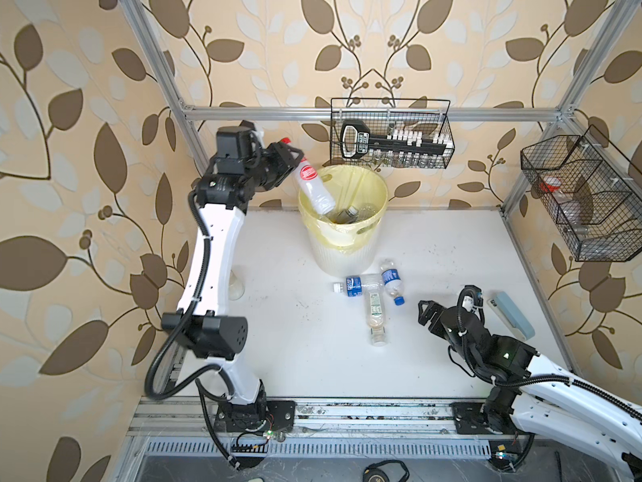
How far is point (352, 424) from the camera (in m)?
0.742
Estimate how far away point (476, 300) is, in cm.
67.0
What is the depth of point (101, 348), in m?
0.660
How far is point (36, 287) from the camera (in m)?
0.528
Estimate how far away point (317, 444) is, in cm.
72.1
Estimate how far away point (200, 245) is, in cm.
47.1
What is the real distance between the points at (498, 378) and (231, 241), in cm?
52.6
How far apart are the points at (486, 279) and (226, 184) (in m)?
0.879
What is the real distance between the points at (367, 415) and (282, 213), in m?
0.791
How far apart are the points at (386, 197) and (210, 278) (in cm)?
53.8
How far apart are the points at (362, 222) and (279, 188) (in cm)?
53.2
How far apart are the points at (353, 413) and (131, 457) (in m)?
0.540
